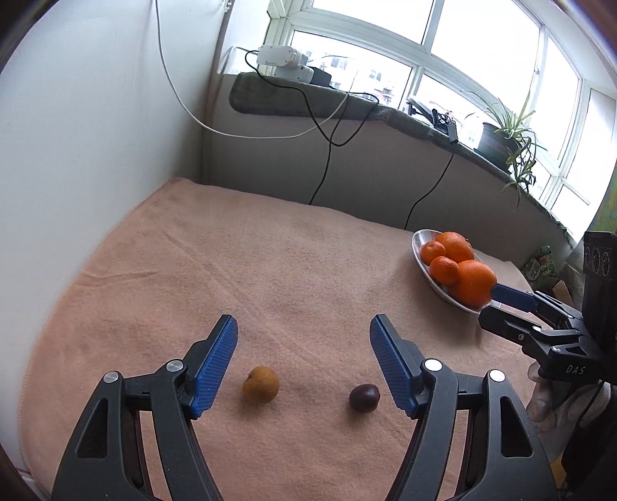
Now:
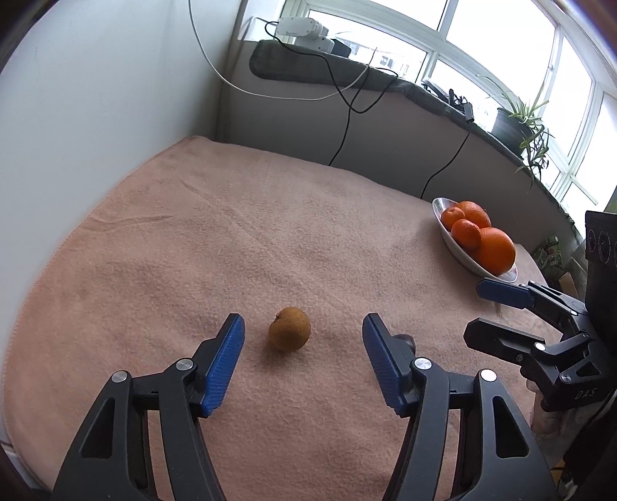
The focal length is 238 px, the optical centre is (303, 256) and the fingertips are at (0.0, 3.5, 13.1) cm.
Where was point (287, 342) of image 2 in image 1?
[258, 397]
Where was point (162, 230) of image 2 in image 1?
[148, 287]
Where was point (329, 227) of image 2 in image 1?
[304, 276]
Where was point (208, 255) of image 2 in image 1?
[190, 314]
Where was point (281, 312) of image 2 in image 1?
[252, 371]
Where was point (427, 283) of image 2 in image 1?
[402, 325]
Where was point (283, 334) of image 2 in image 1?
[254, 391]
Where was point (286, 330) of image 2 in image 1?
[256, 388]
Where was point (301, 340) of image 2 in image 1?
[270, 395]
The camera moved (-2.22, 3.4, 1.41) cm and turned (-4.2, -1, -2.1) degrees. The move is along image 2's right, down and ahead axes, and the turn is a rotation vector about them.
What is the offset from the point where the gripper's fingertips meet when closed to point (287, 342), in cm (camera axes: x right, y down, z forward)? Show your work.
Same point in image 1: (258, 397)
Lens distortion: too large to triangulate
Estimated depth ≈ 13.2 cm
Right of the camera ≈ -1.0 cm
Down from the camera ≈ 5.0 cm
From the fingertips = (right, down, depth) - fingertips = (-1.0, 5.0, 13.2) - (0.0, 3.5, 13.1) = (-1.0, 1.5, 0.1) cm
If I closed now, would that point be between the fingertips? maybe
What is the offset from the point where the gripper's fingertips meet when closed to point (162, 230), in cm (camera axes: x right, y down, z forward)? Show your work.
Same point in image 1: (148, 287)
Lens distortion: too large to triangulate
Estimated depth ≈ 18.5 cm
Right of the camera ≈ -12.7 cm
Down from the camera ≈ -2.4 cm
From the fingertips = (right, down, depth) - fingertips = (-12.7, -2.4, 18.5) - (0.0, 3.5, 13.1) = (-12.7, -5.9, 5.4) cm
If I closed now, would that point be between the fingertips? no
